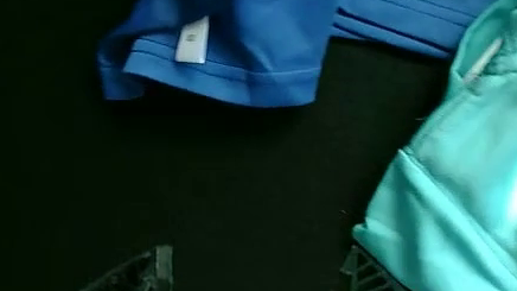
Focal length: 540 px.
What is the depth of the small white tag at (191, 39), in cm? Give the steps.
Real size ≈ 1.7 cm
Edge pixels: (189, 62), (193, 21)
Size in the image = √((193 - 189)² + (62 - 21)²) = 41 px
Depth = focal length · real size / size in the image = 540 · 1.7 / 41 = 22.4 cm
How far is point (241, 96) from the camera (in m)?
0.238
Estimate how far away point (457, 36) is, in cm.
24.3
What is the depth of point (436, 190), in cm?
23.6
